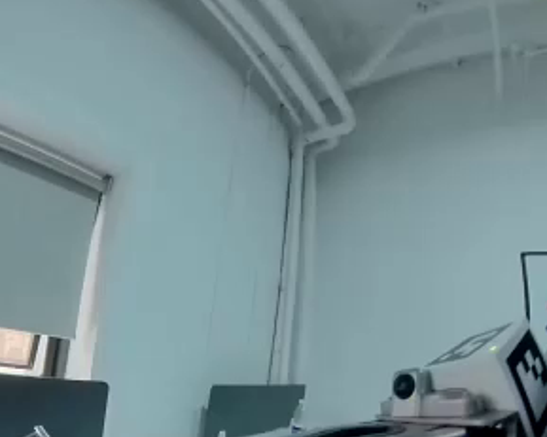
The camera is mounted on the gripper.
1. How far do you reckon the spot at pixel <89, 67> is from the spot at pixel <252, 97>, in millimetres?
1149 mm
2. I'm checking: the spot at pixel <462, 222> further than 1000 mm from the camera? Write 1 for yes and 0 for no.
1
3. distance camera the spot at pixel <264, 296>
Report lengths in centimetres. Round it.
161 cm
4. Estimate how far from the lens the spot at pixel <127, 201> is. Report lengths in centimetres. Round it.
99 cm
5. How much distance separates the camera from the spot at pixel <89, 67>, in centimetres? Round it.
100 cm
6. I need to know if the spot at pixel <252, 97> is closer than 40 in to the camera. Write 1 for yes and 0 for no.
0
